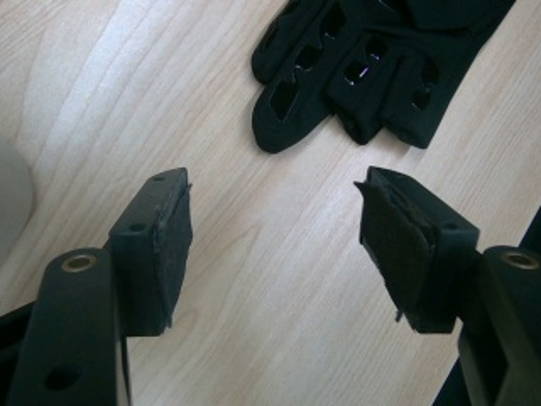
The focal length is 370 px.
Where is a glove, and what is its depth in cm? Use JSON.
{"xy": [364, 60], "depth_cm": 17.7}
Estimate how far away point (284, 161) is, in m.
0.183
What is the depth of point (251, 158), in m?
0.180
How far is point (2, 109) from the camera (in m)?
0.163
